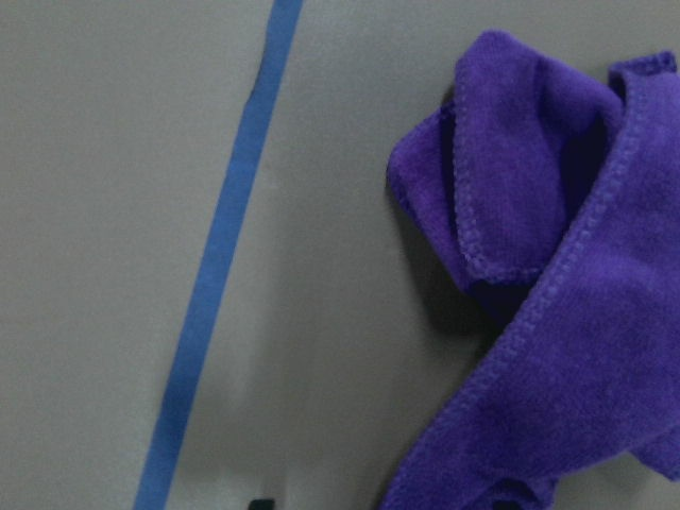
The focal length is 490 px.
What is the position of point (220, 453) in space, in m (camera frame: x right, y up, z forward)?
(-0.040, -0.067, 0.164)

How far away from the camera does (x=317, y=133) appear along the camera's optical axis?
174mm

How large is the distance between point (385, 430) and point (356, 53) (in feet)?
0.44

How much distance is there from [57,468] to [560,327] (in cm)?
16.1

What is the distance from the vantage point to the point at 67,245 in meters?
0.16

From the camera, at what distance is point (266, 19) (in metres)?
0.17

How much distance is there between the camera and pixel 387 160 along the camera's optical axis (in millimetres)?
177

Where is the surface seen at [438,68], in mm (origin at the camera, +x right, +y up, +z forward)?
(36, 68, 181)

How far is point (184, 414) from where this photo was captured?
0.16 metres

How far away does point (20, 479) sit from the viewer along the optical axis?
0.513 feet

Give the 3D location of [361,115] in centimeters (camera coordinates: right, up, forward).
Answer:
(0.7, 5.0, 17.6)

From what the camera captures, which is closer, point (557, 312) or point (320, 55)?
point (557, 312)

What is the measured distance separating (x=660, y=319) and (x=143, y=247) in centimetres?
15.7

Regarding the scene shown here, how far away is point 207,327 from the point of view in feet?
0.54

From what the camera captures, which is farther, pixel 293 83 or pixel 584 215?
pixel 293 83

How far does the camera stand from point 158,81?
169mm

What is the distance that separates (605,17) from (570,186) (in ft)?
0.26

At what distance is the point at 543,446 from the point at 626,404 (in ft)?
0.08

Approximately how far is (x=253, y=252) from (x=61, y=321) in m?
0.07

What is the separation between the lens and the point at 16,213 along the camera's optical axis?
0.16 metres

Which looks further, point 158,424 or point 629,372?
point 158,424
